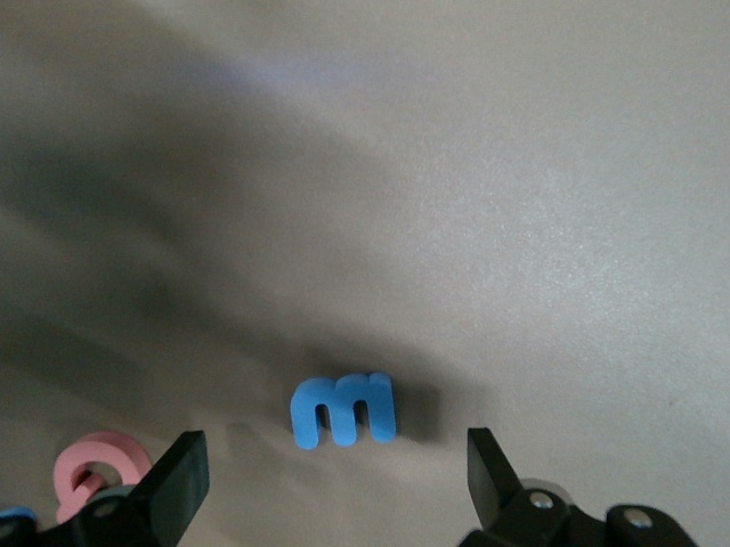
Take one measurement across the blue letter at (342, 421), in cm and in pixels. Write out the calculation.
Actual size: about 2.4 cm
Edges: (339, 380), (345, 445)
Size in pixels = sqrt((345 - 339)^2 + (445 - 380)^2) = 65 px
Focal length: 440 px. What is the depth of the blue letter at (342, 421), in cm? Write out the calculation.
Distance from the camera = focal length * actual size / size in pixels = 440 * 2.4 / 65 = 16.2 cm
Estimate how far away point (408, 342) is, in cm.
15.8
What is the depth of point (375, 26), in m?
0.142
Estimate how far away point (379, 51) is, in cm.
14.3
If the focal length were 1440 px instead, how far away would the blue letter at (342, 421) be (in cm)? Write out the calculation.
Distance from the camera = focal length * actual size / size in pixels = 1440 * 2.4 / 65 = 53.2 cm
